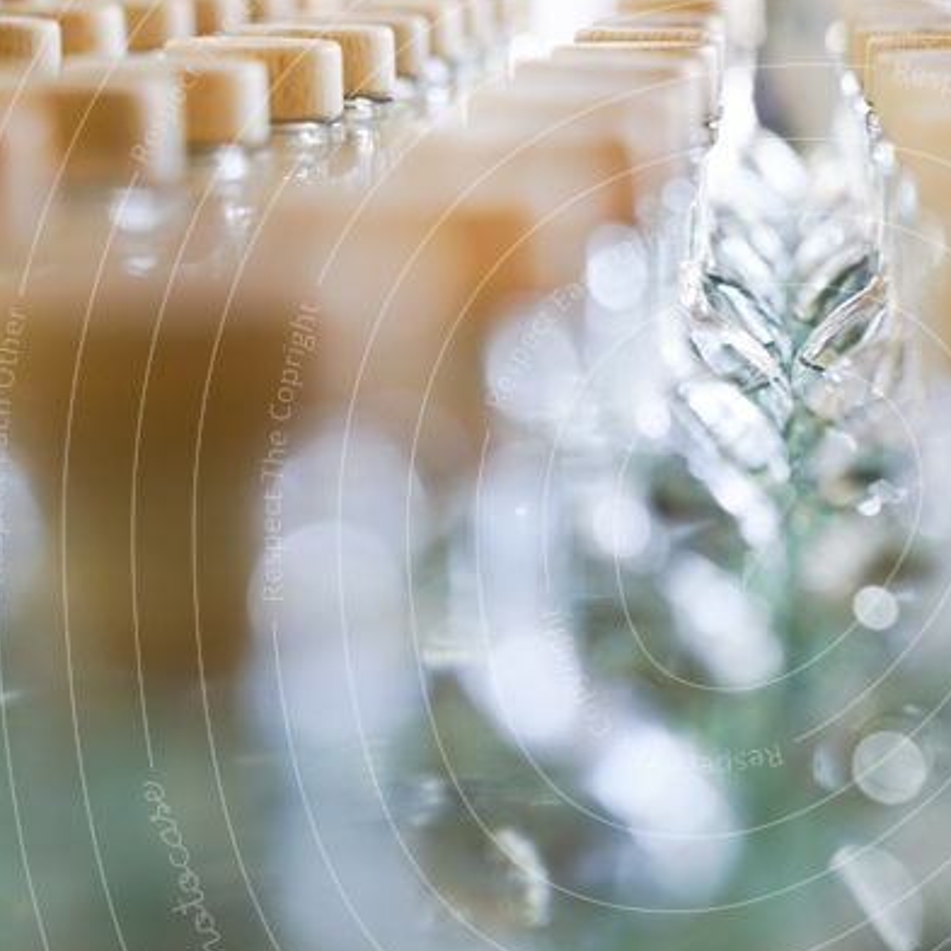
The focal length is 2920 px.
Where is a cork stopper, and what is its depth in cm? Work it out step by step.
Pixel: (163, 453)
Endpoints: (134, 671), (187, 279)
Span in the image = √((187 - 134)² + (671 - 279)²) = 396 px
True span ≈ 3.8 cm
Distance from the camera = focal length · true span / span in the image = 2920 · 3.8 / 396 = 28.0 cm
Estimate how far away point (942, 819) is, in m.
0.292
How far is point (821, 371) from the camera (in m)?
0.361
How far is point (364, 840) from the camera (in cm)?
28.2
